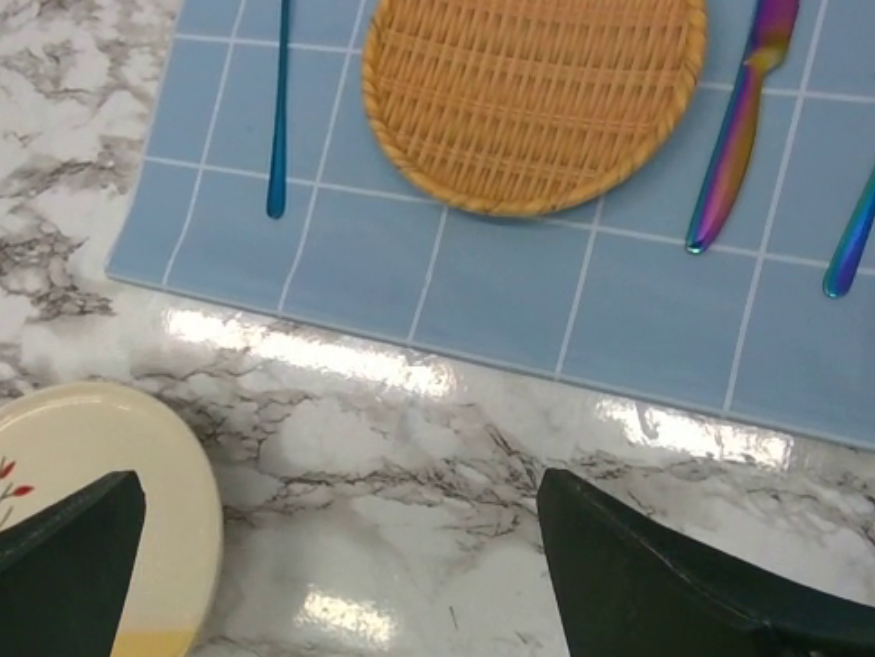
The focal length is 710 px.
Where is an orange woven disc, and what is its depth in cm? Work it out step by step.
Position in the image: (527, 82)
Edge pixels: (363, 86), (695, 86)
Span in pixels = 695 - 363 = 332 px
Real span ≈ 17.2 cm
Depth = focal length * real span / span in pixels = 710 * 17.2 / 332 = 36.8 cm
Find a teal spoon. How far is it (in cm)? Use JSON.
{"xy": [282, 145], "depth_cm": 43.5}
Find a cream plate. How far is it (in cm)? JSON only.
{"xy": [55, 439], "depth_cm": 42.2}
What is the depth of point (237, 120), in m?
0.447
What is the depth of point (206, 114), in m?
0.454
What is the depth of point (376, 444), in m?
0.408
